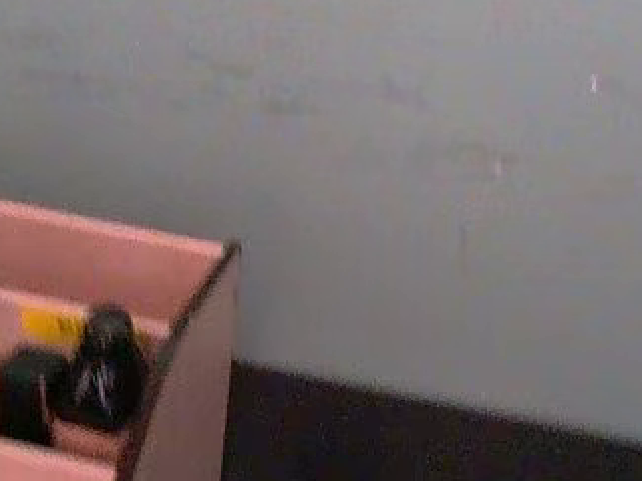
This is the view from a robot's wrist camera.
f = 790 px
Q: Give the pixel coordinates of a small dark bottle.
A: (100, 372)
